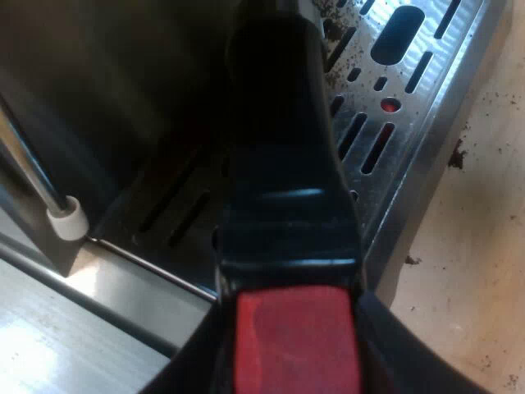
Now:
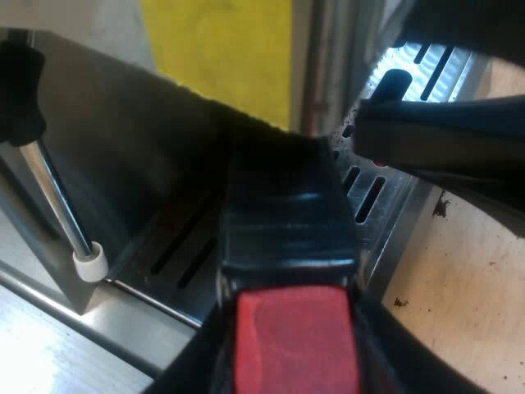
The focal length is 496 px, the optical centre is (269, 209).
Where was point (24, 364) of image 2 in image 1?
[5, 329]
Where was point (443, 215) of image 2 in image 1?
[459, 167]
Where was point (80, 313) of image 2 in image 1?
[64, 275]
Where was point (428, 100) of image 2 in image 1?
[443, 38]
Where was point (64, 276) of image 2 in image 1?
[41, 233]
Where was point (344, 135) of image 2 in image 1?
[349, 78]
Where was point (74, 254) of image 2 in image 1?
[47, 210]
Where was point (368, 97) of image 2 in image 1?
[375, 38]
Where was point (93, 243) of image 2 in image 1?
[67, 197]
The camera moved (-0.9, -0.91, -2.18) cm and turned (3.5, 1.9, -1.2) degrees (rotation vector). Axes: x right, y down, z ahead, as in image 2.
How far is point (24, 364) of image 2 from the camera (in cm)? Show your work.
Same point in image 1: (5, 329)
Lens distortion: small
Without the rotation = (5, 329) rotated by (-3.5, -1.9, 1.2) degrees = (-24, 358)
Shift in x = -24 - 24 = -48 px
Pixels from centre = -24 - 269 = -293 px
Depth = (focal length · move right - pixels from centre · move ahead) / shift = (496 · (-0.9) - (-293) · (-2.18)) / (-48) = (-446.4 - 638.74) / (-48) = -1085.14 / (-48) = 22.6 cm
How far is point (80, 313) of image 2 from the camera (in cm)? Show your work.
Same point in image 1: (64, 275)
Lens distortion: small
Without the rotation = (64, 275) rotated by (-3.5, -1.9, 1.2) degrees = (41, 303)
Shift in x = 41 - 80 = -39 px
Pixels from centre = 41 - 269 = -228 px
Depth = (focal length · move right - pixels from centre · move ahead) / shift = (496 · (-0.9) - (-228) · (-2.18)) / (-39) = (-446.4 - 497.04) / (-39) = -943.44 / (-39) = 24.2 cm
